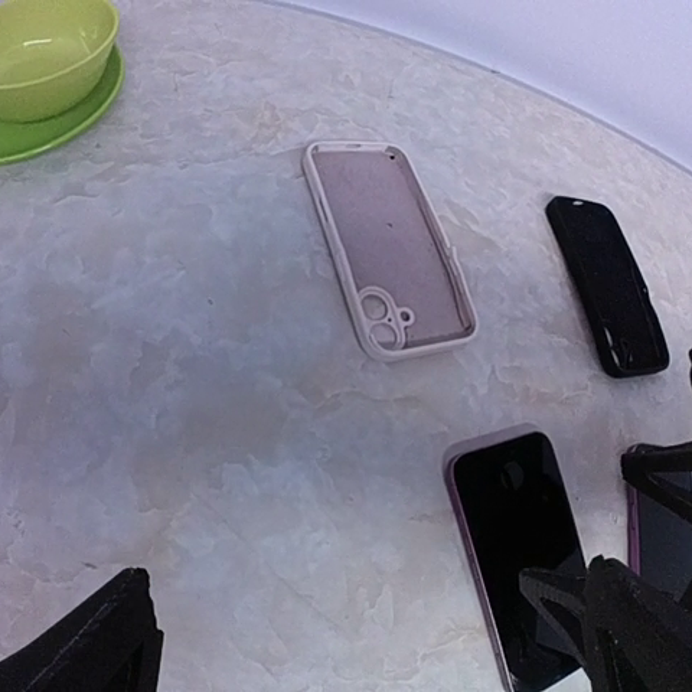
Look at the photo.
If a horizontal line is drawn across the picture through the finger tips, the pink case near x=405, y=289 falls above it.
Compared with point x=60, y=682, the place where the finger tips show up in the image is higher.
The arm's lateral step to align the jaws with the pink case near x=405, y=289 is 0.025 m right.
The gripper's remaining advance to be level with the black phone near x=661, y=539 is 0.137 m.
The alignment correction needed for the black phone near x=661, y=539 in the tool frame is 0.200 m right and 0.156 m down.
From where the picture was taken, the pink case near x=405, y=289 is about 0.300 m away.
